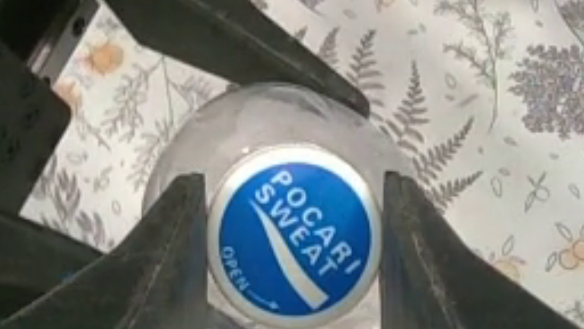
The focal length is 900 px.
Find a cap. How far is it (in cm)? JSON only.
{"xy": [293, 211], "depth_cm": 14.2}
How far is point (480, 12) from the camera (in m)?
0.463
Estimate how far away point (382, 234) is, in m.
0.136
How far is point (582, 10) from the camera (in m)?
0.452
